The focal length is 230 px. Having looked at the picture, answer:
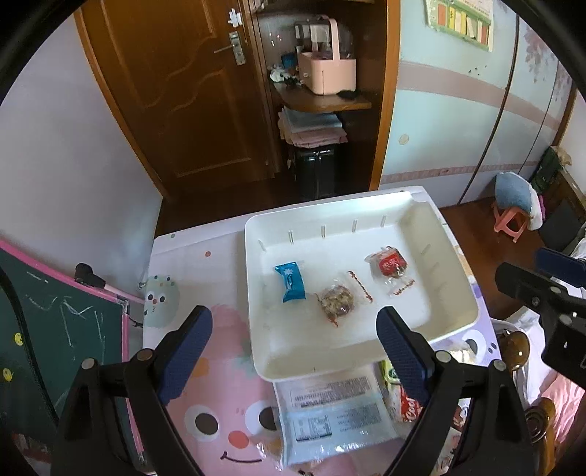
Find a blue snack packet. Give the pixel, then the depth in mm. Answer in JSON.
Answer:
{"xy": [290, 283], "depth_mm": 349}

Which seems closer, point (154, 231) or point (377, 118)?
point (377, 118)

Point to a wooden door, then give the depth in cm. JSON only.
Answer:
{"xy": [172, 92], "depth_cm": 85.1}

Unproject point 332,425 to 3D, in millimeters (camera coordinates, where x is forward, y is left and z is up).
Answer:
(209, -50, -216)

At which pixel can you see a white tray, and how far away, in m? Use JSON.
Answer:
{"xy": [454, 293], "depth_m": 0.278}

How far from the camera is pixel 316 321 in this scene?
338 millimetres

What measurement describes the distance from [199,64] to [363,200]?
1086 mm

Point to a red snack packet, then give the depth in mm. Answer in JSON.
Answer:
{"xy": [389, 264], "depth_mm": 344}

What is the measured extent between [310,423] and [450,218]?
4.832 feet

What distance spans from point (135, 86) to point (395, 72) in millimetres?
1229

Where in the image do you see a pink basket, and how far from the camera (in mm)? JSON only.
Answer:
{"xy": [328, 73], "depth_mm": 619}

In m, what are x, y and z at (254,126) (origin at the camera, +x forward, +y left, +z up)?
(1.151, 0.215, 0.705)

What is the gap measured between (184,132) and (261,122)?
1.507 ft

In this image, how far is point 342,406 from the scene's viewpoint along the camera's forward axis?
228mm

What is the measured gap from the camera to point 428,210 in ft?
1.091

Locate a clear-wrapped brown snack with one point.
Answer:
(337, 300)

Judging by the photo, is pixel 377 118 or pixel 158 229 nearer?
pixel 377 118

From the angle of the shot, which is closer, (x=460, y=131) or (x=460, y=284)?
(x=460, y=284)

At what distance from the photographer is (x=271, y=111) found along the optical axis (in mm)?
1091

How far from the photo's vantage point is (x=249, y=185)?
146.9 centimetres

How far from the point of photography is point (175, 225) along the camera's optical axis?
53.28 inches

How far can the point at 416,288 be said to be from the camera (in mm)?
344

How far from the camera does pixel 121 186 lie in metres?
0.947
